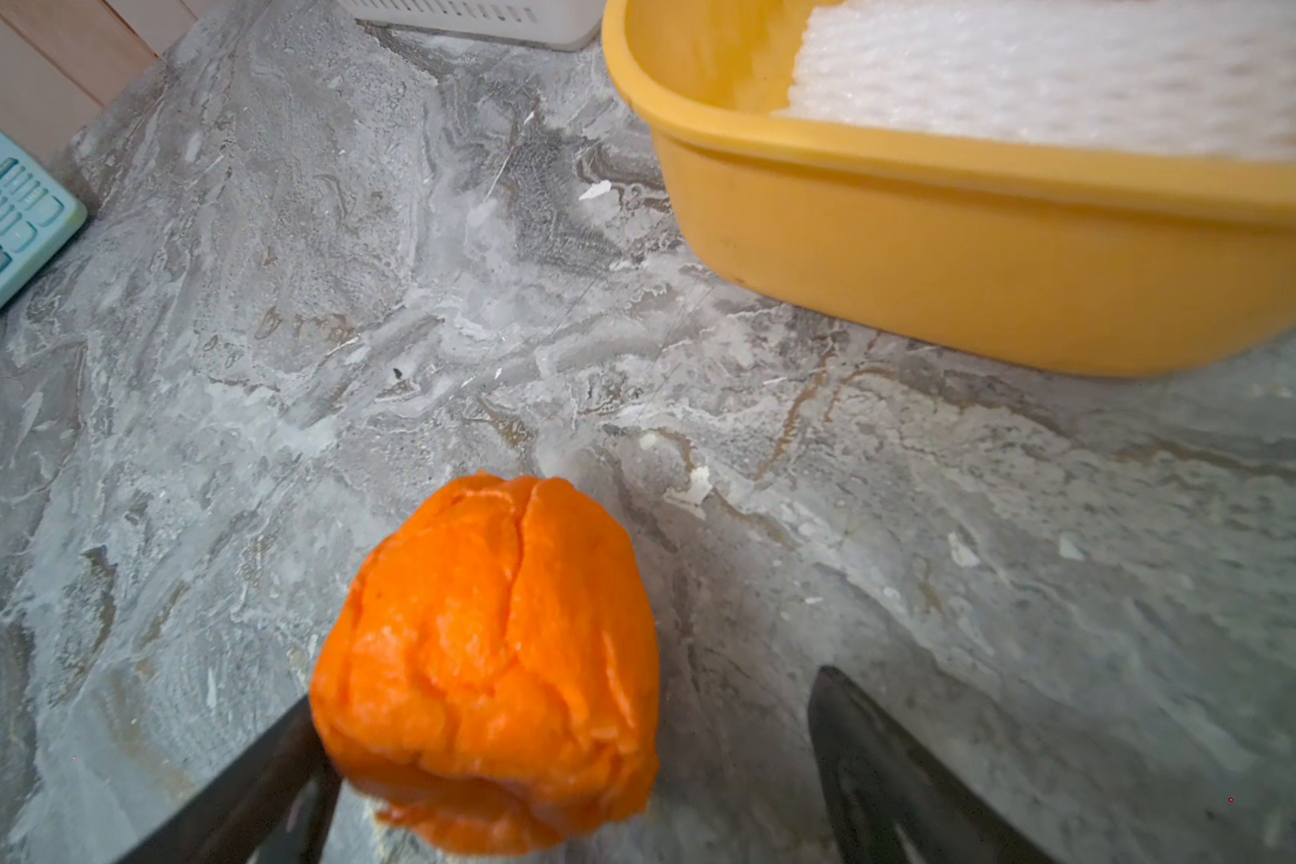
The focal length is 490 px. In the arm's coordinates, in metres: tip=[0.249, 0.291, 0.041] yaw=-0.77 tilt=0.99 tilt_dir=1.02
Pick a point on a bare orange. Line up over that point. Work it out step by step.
Bare orange: pixel (491, 662)
Spot straight below the gripper: (590, 697)
Gap right in the picture ≈ -0.006 m
Gap up in the picture ≈ 0.004 m
Picture right, in the arm's axes = (cos(yaw), sin(yaw)) = (cos(-0.77), sin(-0.77)) = (0.718, -0.696)
Picture up, in the arm's axes = (-sin(yaw), cos(yaw)) = (0.696, 0.718)
Move = gap right * picture right + gap up * picture up = -0.006 * (0.718, -0.696) + 0.004 * (0.696, 0.718) = (-0.002, 0.007) m
Goal = tip + move = (0.249, 0.291) + (-0.002, 0.007) = (0.247, 0.298) m
Distance to move = sqrt((-0.002)^2 + 0.007^2) = 0.007 m
Lined up before moving (within 0.02 m)? 0.007 < 0.02, so yes
